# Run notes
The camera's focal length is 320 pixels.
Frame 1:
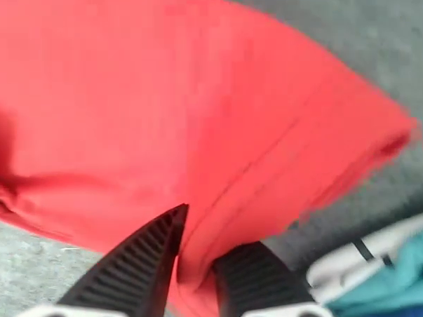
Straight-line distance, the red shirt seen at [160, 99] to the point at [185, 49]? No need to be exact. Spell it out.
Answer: twenty-six millimetres
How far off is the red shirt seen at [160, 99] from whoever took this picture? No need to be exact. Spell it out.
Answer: one hundred fifty-one millimetres
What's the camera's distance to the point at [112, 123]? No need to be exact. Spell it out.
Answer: one hundred fifty-nine millimetres
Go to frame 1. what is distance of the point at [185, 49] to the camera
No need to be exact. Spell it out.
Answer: one hundred forty millimetres
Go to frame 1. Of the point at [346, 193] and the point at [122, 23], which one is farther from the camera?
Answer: the point at [346, 193]
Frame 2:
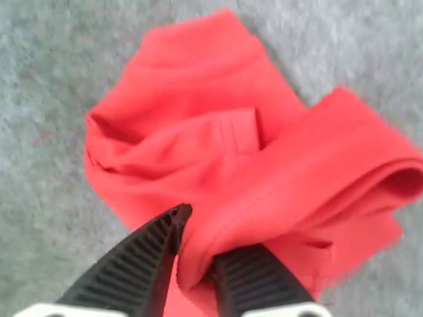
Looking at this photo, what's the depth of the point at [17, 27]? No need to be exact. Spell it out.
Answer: one hundred seventy millimetres
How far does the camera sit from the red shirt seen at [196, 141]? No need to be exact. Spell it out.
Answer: one hundred seventy-two millimetres
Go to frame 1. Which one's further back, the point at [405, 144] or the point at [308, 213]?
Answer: the point at [308, 213]
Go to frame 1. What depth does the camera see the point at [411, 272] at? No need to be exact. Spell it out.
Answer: one hundred forty-seven millimetres
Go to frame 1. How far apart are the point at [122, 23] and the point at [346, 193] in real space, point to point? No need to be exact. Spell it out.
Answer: one hundred forty-two millimetres
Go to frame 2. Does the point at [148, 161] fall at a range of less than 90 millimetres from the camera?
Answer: no
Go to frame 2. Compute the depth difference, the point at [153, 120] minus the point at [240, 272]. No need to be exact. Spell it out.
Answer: seventy-eight millimetres
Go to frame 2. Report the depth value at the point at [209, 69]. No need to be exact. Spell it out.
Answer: one hundred sixty-seven millimetres
